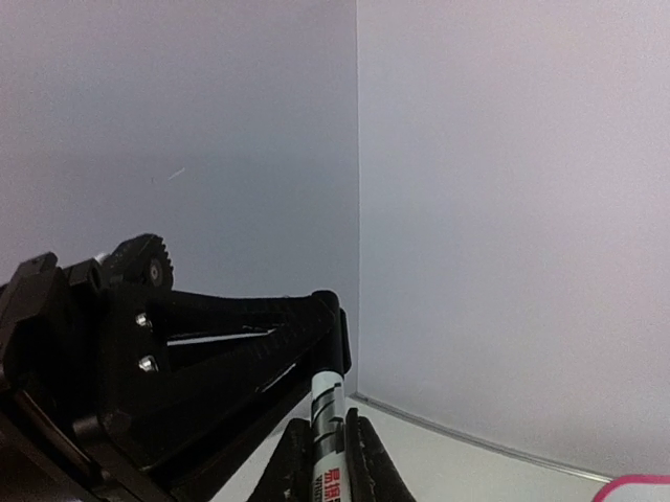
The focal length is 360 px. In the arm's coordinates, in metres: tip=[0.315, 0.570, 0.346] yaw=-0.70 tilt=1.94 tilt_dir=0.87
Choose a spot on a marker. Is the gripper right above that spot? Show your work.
Marker: pixel (328, 403)
Spot straight below the gripper: (334, 432)
Gap right in the image ≈ -0.002 m
Gap up in the image ≈ 0.002 m
Image right, in the arm's axes = (cos(yaw), sin(yaw)) = (cos(-0.70), sin(-0.70)) = (0.765, -0.644)
Image up, in the arm's axes = (-sin(yaw), cos(yaw)) = (0.644, 0.765)
Move = gap right · image right + gap up · image up = -0.002 · (0.765, -0.644) + 0.002 · (0.644, 0.765) = (0.000, 0.003) m
Target = tip + move = (0.315, 0.570) + (0.000, 0.003) = (0.315, 0.573) m
Length of the move = √(0.000² + 0.003²) = 0.003 m
Lined up (within 0.02 m)? 0.003 < 0.02, so yes
